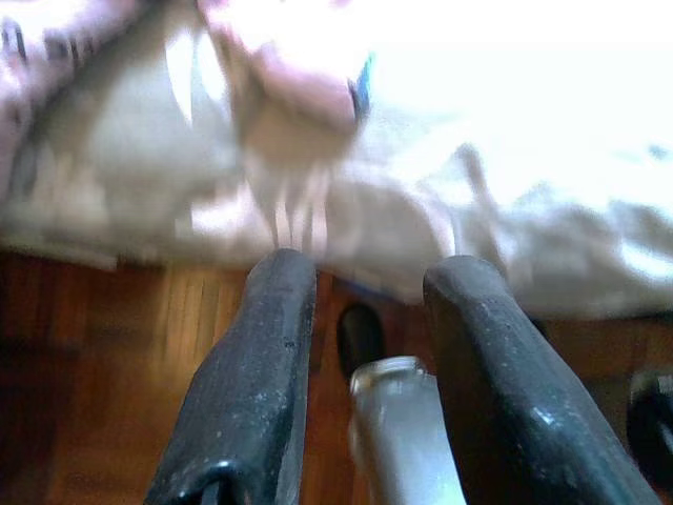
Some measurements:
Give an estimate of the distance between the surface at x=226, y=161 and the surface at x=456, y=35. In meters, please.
around 0.157m
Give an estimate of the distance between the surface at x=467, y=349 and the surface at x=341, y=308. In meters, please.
around 0.624m
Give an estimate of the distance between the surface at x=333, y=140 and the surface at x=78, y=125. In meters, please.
around 0.152m
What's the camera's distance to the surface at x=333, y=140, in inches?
around 9.8in
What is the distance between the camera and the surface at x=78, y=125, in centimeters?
around 25.0cm
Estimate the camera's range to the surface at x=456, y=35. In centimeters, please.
around 24.6cm
